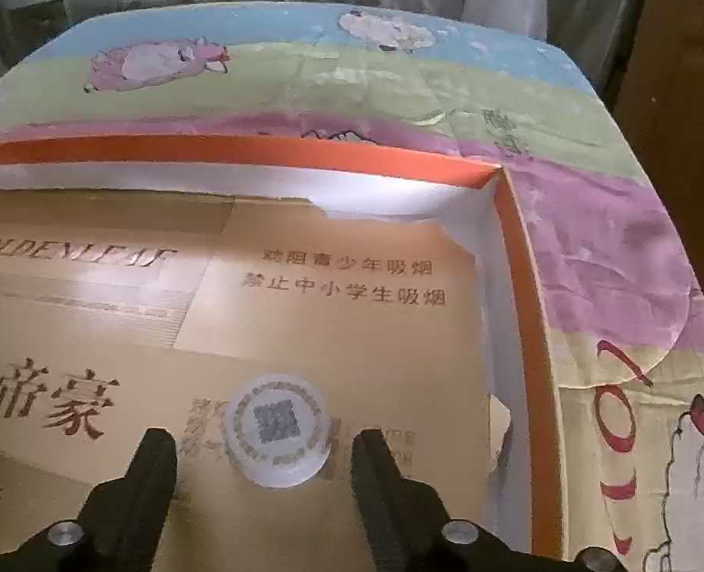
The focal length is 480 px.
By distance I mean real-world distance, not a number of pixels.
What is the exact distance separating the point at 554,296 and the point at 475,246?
0.133ft

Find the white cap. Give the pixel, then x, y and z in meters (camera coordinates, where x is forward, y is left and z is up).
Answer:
(275,429), at (0.121, 0.020, -0.038)

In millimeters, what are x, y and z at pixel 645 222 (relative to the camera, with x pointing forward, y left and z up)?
(236, -170, 38)

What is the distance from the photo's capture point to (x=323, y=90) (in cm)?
28.5

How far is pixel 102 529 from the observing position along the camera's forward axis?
7.1 cm

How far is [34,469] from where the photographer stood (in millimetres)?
114

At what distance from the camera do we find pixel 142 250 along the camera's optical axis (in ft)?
0.582

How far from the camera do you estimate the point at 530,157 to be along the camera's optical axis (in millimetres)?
259

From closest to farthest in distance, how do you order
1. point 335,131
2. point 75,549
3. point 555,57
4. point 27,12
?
point 75,549 → point 335,131 → point 555,57 → point 27,12

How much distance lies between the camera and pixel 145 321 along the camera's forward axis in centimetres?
15.4

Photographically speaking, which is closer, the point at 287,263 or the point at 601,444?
the point at 601,444

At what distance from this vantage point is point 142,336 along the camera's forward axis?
0.150m

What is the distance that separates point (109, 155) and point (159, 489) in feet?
0.517

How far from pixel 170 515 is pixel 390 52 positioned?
1.139ft

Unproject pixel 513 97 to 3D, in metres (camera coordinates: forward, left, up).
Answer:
(0.314, -0.121, 0.135)

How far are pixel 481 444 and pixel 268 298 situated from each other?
0.087 meters

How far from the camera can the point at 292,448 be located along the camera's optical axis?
0.388 ft

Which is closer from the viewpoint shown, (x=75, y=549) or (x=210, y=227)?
(x=75, y=549)
